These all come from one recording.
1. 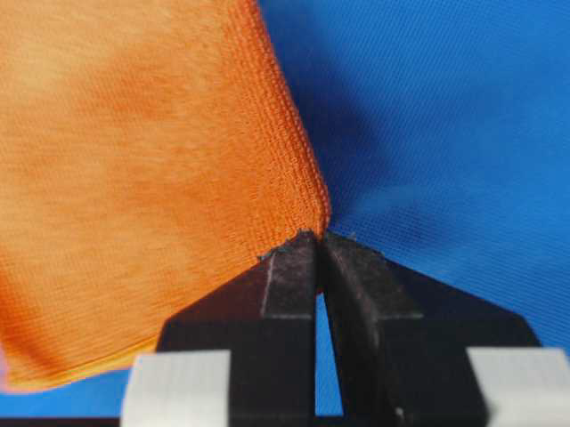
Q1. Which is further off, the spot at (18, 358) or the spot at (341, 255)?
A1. the spot at (18, 358)

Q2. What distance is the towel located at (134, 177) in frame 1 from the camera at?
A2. about 18.5 cm

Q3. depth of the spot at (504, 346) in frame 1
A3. about 7.9 cm

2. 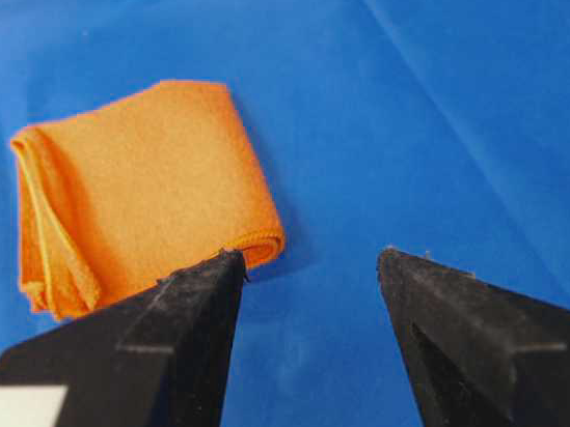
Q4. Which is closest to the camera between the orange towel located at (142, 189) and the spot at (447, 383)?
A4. the spot at (447, 383)

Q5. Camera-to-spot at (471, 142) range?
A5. about 40.5 cm

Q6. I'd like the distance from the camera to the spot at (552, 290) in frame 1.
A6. about 19.2 cm

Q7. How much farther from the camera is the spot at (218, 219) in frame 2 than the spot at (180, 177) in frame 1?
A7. 17.2 cm

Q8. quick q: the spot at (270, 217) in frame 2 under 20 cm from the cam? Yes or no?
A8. no

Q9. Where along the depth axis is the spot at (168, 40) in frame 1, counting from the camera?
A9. about 18.5 cm

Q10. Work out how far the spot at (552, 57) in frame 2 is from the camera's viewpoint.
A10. about 45.0 cm

